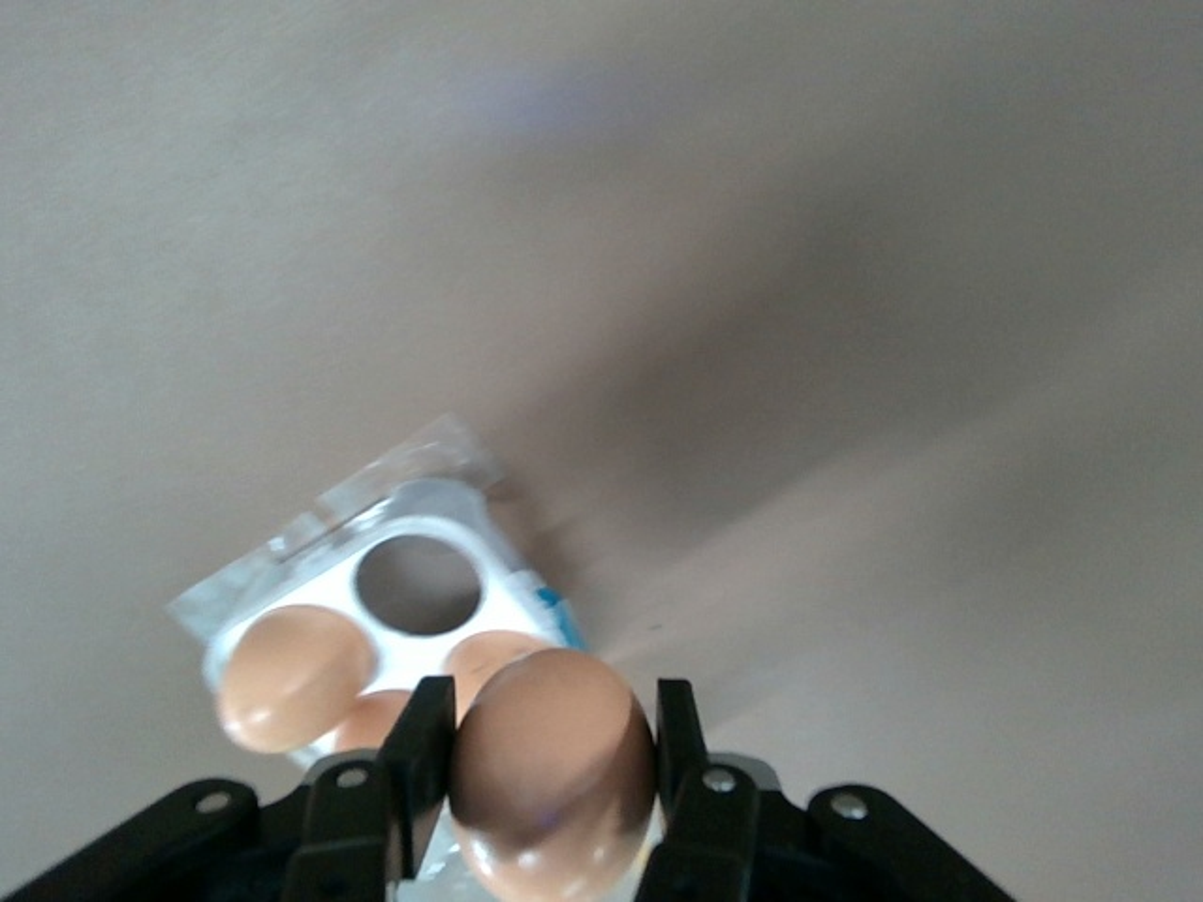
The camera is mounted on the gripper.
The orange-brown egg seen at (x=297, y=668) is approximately 3.9 cm in width.
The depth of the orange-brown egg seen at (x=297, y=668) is 21.3 cm.
